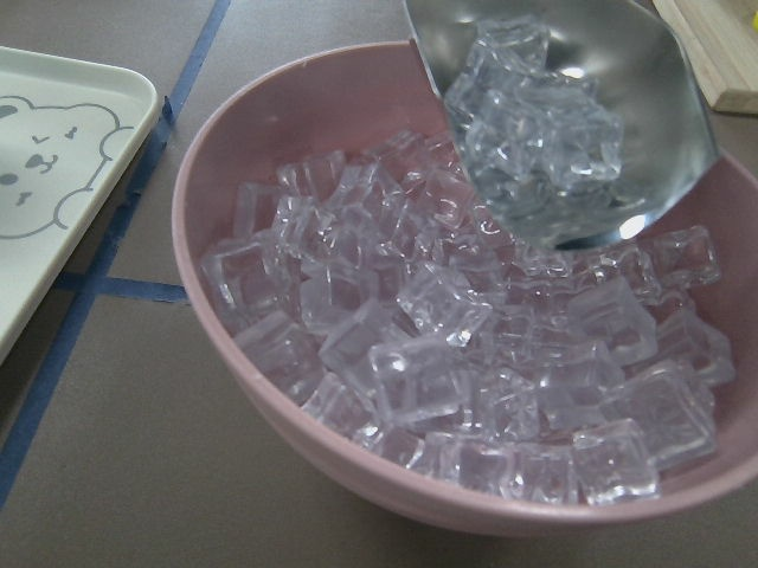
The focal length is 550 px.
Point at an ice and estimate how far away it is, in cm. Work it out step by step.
Location: (280, 348)
Edges: (256, 323), (317, 385)
Span in pixels = sqrt((317 - 256)^2 + (385 - 323)^2) = 87 px
Actual span: about 2.7 cm
Depth = focal length * actual span / span in pixels = 550 * 2.7 / 87 = 17.1 cm
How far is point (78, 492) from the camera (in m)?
0.209
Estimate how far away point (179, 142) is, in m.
0.318
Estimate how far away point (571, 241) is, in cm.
19.2
